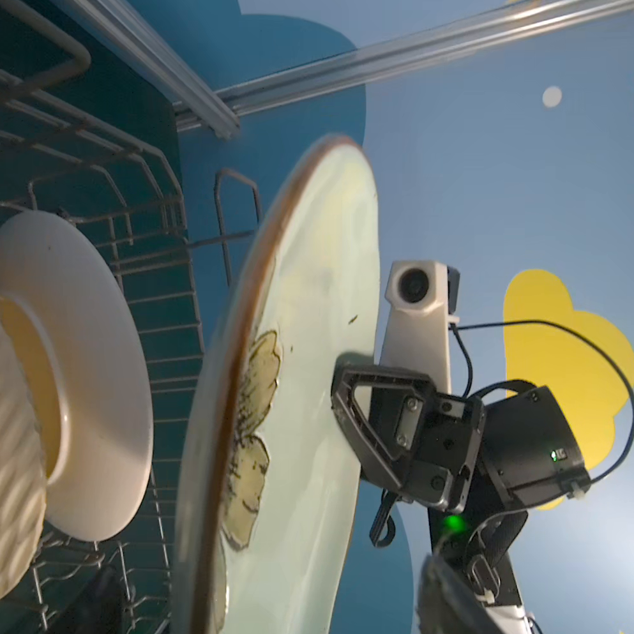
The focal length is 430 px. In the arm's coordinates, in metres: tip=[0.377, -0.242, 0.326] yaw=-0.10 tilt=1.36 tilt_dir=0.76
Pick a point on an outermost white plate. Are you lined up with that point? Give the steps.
Outermost white plate: at (281, 481)
Going straight down, the gripper lands at: (218, 582)
Gap right in the image ≈ 0.069 m
Gap up in the image ≈ 0.024 m
Image right, in the arm's axes = (cos(yaw), sin(yaw)) = (cos(-0.10), sin(-0.10)) = (0.995, -0.100)
Image up, in the arm's axes = (-sin(yaw), cos(yaw)) = (0.100, 0.995)
Move = gap right · image right + gap up · image up = 0.069 · (0.995, -0.100) + 0.024 · (0.100, 0.995) = (0.071, 0.017) m
Goal = tip + move = (0.377, -0.242) + (0.071, 0.017) = (0.448, -0.225) m
Distance to move = √(0.071² + 0.017²) = 0.073 m
Lined up (within 0.02 m)? 0.073 ≥ 0.02, so no
